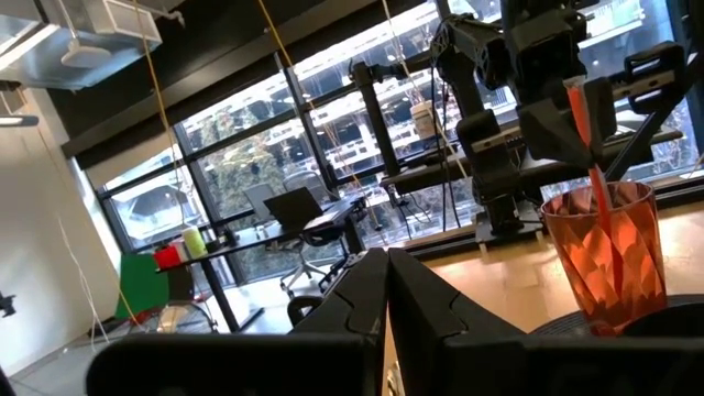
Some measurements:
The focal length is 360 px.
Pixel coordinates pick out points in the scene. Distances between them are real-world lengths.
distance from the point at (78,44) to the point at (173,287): 2.2 m
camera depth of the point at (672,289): 0.4 m
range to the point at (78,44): 2.8 m
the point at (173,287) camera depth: 3.2 m
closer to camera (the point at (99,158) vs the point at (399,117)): the point at (399,117)
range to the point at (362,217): 2.5 m
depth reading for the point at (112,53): 3.1 m
